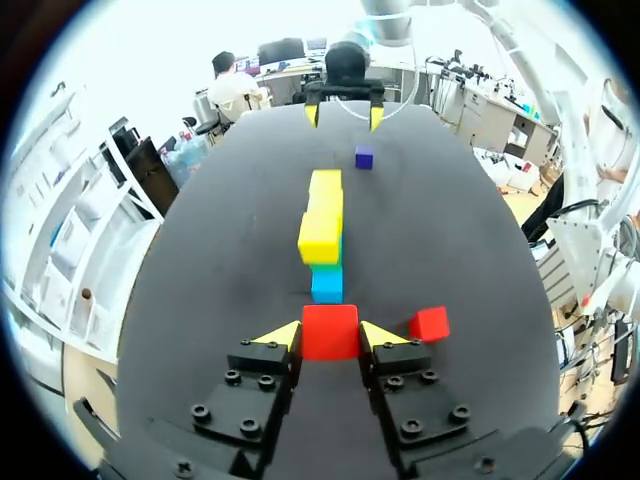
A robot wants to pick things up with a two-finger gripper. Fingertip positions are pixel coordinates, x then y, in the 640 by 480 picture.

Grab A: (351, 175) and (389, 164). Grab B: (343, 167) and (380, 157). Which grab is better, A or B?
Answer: B

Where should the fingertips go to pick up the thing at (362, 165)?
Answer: [[350, 160], [377, 162]]

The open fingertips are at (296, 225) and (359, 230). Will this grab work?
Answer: Yes

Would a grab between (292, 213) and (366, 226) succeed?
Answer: Yes

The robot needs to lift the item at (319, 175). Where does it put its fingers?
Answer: [[292, 220], [364, 227]]

